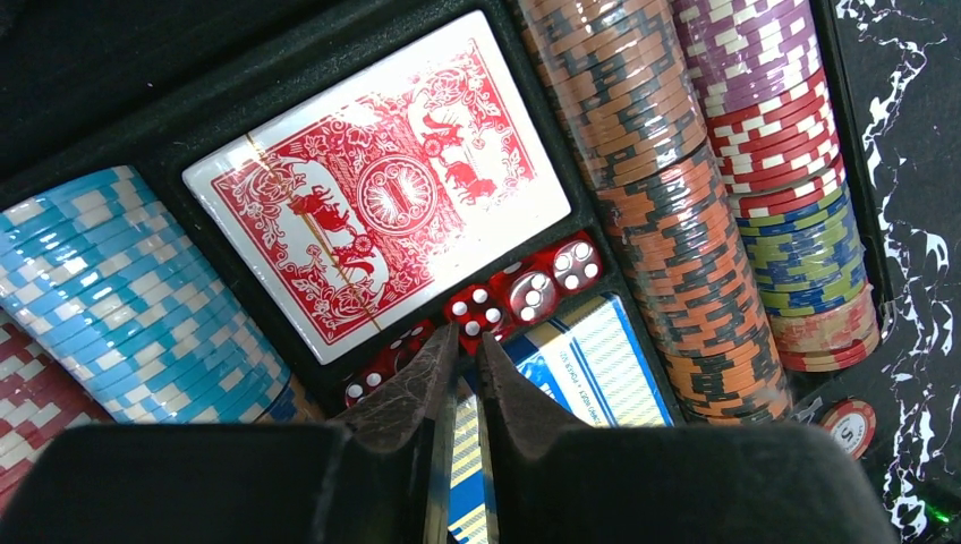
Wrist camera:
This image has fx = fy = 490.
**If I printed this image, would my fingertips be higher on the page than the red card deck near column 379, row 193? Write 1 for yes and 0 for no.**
0.

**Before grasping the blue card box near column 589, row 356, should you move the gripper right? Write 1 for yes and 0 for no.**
1

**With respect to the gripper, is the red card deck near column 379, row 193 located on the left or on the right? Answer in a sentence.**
To reach the red card deck near column 379, row 193, the hand has to go left.

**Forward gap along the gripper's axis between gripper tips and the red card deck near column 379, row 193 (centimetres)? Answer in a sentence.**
Along where the gripper points, the separation between its tips and the red card deck near column 379, row 193 is 2.3 centimetres.

